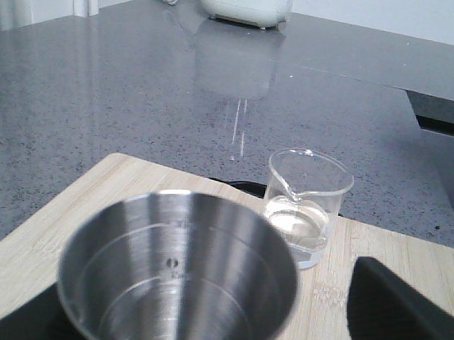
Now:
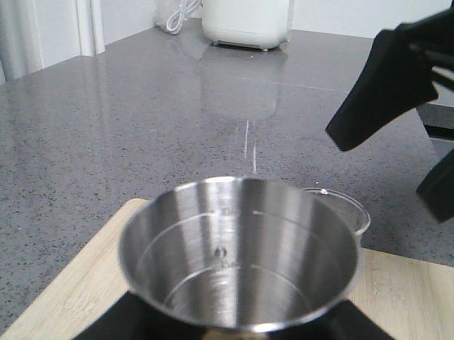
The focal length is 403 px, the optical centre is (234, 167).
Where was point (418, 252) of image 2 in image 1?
[398, 228]
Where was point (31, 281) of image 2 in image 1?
[2, 224]
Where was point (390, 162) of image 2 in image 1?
[378, 143]
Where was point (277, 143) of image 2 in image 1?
[267, 116]
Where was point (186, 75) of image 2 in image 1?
[180, 45]
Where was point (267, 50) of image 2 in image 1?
[264, 28]
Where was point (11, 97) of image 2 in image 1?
out of view
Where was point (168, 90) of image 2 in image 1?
[160, 57]
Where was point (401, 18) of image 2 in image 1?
[401, 10]
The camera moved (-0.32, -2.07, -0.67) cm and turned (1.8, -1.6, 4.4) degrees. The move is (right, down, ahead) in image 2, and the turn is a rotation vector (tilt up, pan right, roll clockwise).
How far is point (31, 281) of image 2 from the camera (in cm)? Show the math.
Same point in image 1: (2, 224)
Lens distortion: small
Corrected for the turn = (2, 224) rotated by (-1.8, 1.6, -4.4) degrees = (21, 253)
Shift in y = 253 - 281 = -28 px
Pixels from centre = 253 - 167 = 86 px
Depth = (focal length · move down - pixels from centre · move ahead) / shift = (403 · (-2.07) - 86 · (-0.67)) / (-28) = (-834.21 - (-57.62)) / (-28) = -776.59 / (-28) = 27.7 cm
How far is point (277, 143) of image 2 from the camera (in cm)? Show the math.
Same point in image 1: (267, 116)
Lens distortion: small
Corrected for the turn = (267, 116) rotated by (-1.8, 1.6, -4.4) degrees = (275, 126)
Shift in y = 126 - 143 = -17 px
Pixels from centre = 126 - 167 = -41 px
Depth = (focal length · move down - pixels from centre · move ahead) / shift = (403 · (-2.07) - (-41) · (-0.67)) / (-17) = (-834.21 - 27.47) / (-17) = -861.68 / (-17) = 50.7 cm
